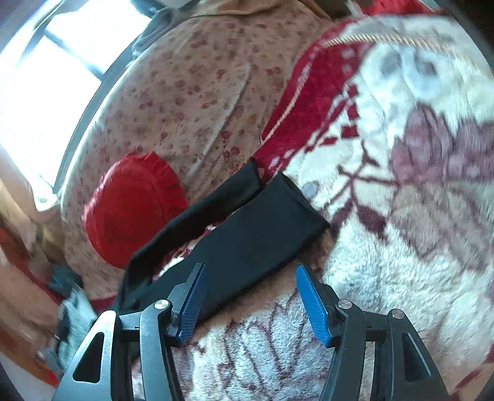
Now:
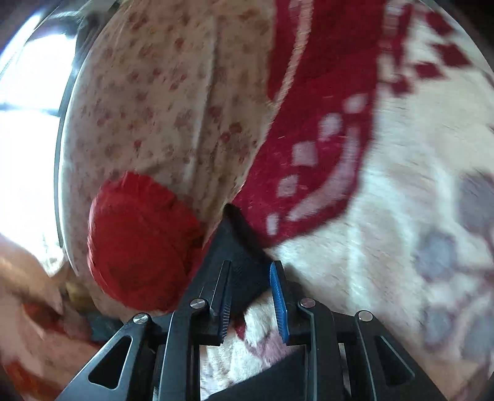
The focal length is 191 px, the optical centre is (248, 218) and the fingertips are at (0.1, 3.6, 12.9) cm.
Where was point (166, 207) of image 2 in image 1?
[169, 187]
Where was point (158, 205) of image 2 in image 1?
[165, 184]
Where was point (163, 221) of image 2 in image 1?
[163, 196]
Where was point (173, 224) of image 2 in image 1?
[169, 200]
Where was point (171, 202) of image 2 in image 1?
[174, 185]
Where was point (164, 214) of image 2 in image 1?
[166, 191]
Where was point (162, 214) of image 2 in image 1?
[165, 191]
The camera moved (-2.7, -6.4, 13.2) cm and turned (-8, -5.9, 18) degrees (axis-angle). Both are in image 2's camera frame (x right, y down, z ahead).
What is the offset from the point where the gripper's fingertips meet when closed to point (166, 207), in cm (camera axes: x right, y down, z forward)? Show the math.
Match in image 1: (169, 187)
Lens distortion: small
Without the rotation = (169, 187) rotated by (8, 5.9, -18) degrees = (180, 184)
Shift in y = 184 - 207 = -23 px
Pixels from centre = 184 - 218 = -34 px
Depth = (focal length · move down - pixels from centre · move ahead) / shift = (191 · (-6.4) - (-34) · 13.2) / (-23) = (-1222.4 - (-448.8)) / (-23) = -773.6 / (-23) = 33.6 cm
Right of the camera ≈ -15.5 cm
Down from the camera ≈ -2.1 cm
From the fingertips = (right, down, depth) - fingertips = (-15.5, -2.1, 33.6) - (0.1, 3.6, 12.9) = (-15.6, -5.7, 20.7) cm
Would the fingertips close on that exact spot? no
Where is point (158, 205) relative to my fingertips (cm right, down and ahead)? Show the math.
Match in image 1: (165, 184)
Lens distortion: small
Without the rotation = (165, 184) rotated by (8, 5.9, -18) degrees = (175, 182)
Shift in y = 182 - 205 = -23 px
Pixels from centre = 182 - 218 = -36 px
Depth = (focal length · move down - pixels from centre · move ahead) / shift = (191 · (-6.4) - (-36) · 13.2) / (-23) = (-1222.4 - (-475.2)) / (-23) = -747.2 / (-23) = 32.5 cm
Right of the camera ≈ -16.6 cm
Down from the camera ≈ -2.4 cm
From the fingertips = (right, down, depth) - fingertips = (-16.6, -2.4, 32.5) - (0.1, 3.6, 12.9) = (-16.7, -6.0, 19.6) cm
Would the fingertips close on that exact spot? no
